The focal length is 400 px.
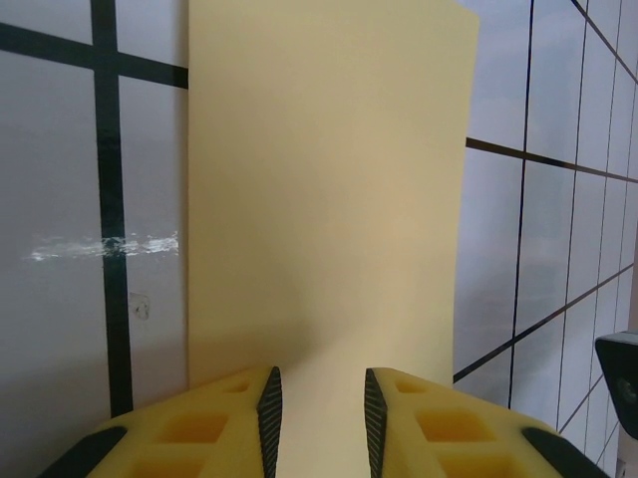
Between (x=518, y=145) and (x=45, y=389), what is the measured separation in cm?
21.2

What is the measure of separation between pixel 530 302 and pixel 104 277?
9.07 inches

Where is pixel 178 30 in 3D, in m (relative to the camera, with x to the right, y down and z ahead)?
(-0.027, -0.041, 0.076)

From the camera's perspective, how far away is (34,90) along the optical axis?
0.061 metres

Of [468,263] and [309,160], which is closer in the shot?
[309,160]

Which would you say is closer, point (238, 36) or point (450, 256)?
point (238, 36)

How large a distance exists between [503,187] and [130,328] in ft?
0.576

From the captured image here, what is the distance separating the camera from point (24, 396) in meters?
0.064

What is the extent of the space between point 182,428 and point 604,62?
0.388 m

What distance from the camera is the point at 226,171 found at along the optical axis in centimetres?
8.6

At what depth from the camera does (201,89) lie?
8.0 centimetres

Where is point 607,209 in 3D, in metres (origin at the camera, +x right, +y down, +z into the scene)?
(0.264, -0.029, 0.355)

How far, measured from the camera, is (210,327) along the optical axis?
86 mm

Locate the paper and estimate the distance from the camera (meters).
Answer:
(328,189), 0.108 meters

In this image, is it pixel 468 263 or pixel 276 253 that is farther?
pixel 468 263

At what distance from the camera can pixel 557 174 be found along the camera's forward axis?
0.246 m

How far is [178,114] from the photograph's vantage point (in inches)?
3.05

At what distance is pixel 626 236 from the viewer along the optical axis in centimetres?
43.5
